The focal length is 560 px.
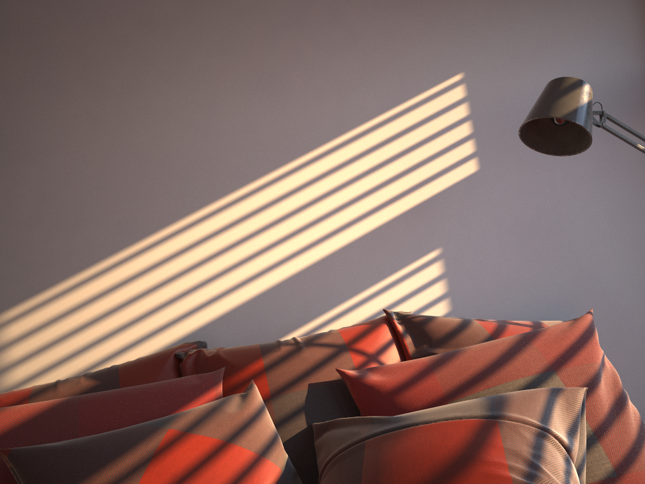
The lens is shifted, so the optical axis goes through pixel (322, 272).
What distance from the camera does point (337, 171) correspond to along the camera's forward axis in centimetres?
201

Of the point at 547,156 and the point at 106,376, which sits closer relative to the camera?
the point at 106,376

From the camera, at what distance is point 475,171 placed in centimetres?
208

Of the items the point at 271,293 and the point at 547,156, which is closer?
the point at 271,293

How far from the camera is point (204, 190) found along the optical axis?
6.38 feet

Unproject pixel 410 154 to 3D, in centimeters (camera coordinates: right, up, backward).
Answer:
(32, 43, -205)

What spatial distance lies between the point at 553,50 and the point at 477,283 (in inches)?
37.9

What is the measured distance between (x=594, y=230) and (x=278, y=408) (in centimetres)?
141

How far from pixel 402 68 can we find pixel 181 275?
1108 millimetres

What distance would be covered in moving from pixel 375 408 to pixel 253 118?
1.12m

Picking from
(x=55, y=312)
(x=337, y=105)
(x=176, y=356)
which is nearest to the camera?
(x=176, y=356)

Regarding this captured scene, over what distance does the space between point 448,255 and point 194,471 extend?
1237 millimetres

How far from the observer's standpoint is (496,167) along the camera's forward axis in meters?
2.09

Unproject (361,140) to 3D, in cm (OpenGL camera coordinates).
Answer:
(14, 48, -203)

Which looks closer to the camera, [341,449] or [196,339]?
[341,449]

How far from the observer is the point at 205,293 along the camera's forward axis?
192 centimetres

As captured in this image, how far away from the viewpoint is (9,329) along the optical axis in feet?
6.00

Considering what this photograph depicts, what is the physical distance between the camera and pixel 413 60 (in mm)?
2079

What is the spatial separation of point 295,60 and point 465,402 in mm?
1381

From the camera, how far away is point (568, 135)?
1.62 metres

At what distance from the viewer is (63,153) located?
6.22 feet

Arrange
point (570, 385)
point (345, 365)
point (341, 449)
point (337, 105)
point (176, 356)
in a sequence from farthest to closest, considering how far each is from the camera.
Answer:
point (337, 105), point (176, 356), point (345, 365), point (570, 385), point (341, 449)

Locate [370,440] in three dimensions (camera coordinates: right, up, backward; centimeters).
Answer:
(10, -35, -118)
